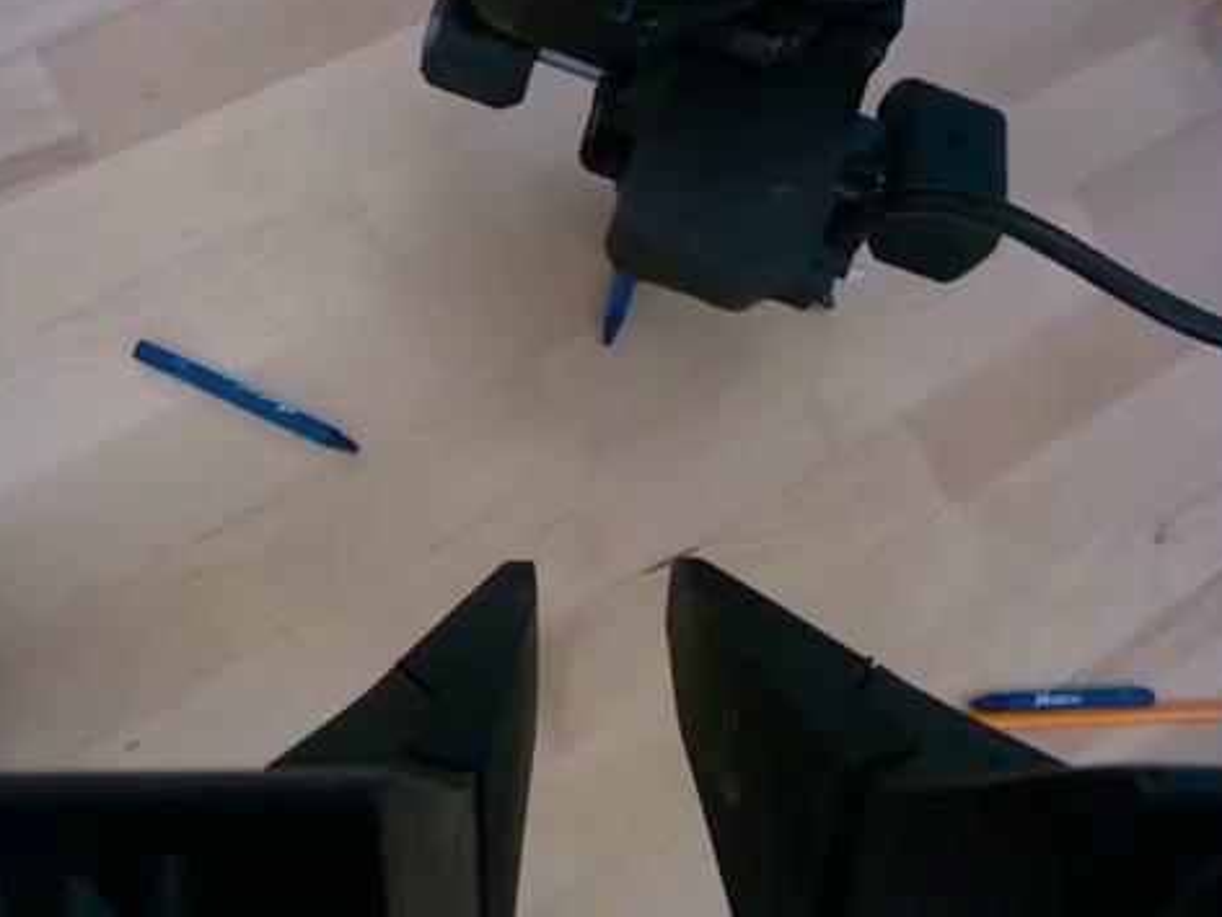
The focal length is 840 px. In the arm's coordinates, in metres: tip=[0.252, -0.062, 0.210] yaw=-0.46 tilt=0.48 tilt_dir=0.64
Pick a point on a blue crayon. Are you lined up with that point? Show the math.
Blue crayon: at (1055, 695)
Where the gripper would land: (416, 549)
Gap right in the picture ≈ 0.278 m
Gap up in the picture ≈ -0.066 m
Picture right, in the arm's axes = (cos(yaw), sin(yaw)) = (cos(-0.46), sin(-0.46)) = (0.896, -0.444)
Picture up, in the arm's axes = (-sin(yaw), cos(yaw)) = (0.444, 0.896)
Move = gap right × picture right + gap up × picture up = 0.278 × (0.896, -0.444) + (-0.066) × (0.444, 0.896) = (0.220, -0.183) m
New position = tip + move = (0.252, -0.062) + (0.220, -0.183) = (0.472, -0.245) m
Length of the move = √(0.220² + (-0.183)²) = 0.286 m
Lined up (within 0.02 m)? 0.286 ≥ 0.02, so no
